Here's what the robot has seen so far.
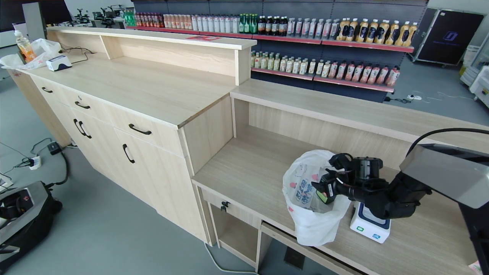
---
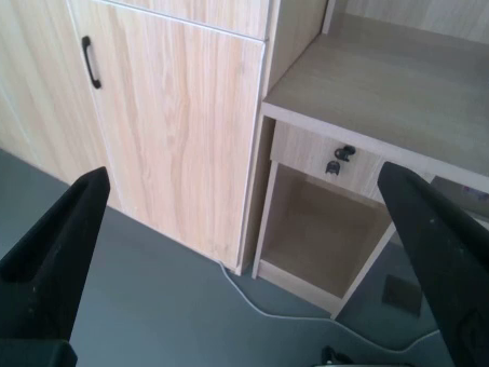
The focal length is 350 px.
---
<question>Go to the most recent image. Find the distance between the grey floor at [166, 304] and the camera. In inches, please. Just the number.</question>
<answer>40.5</answer>
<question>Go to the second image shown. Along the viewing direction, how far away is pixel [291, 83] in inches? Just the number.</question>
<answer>27.6</answer>
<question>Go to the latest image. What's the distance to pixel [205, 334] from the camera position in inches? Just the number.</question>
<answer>39.0</answer>
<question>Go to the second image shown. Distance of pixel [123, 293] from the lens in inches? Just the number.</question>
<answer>40.7</answer>
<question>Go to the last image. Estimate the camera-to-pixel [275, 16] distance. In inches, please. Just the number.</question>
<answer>22.1</answer>
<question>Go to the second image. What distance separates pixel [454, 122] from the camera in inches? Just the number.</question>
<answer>26.0</answer>
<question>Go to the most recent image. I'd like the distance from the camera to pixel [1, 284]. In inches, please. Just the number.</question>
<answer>2.9</answer>
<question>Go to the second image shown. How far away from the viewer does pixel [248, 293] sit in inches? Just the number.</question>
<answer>43.1</answer>
